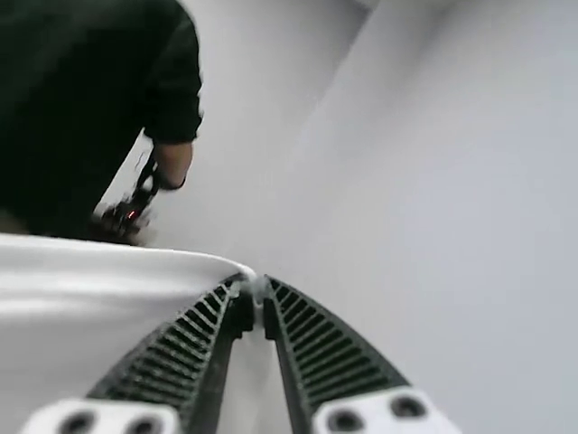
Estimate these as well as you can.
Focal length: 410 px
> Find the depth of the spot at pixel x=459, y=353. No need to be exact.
Around 73 centimeters
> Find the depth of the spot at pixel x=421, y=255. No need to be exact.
Around 96 centimeters
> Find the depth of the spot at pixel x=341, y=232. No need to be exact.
Around 133 centimeters
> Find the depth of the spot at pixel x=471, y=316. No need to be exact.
Around 75 centimeters
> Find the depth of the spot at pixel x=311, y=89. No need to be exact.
Around 218 centimeters
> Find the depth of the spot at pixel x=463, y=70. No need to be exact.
Around 129 centimeters
